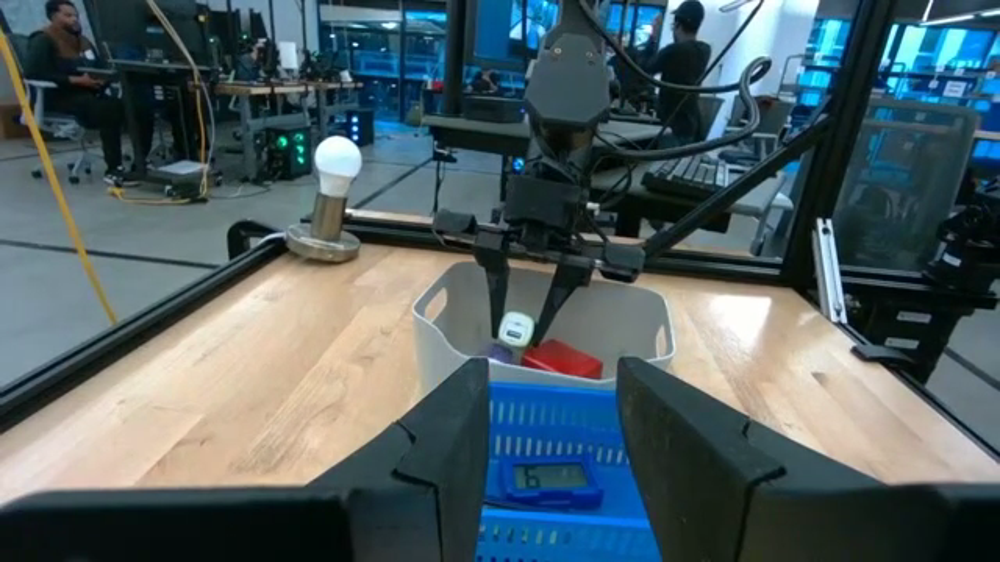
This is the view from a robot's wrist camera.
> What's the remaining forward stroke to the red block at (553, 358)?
approximately 288 millimetres
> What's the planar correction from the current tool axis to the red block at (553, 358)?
31 millimetres to the right / 149 millimetres down
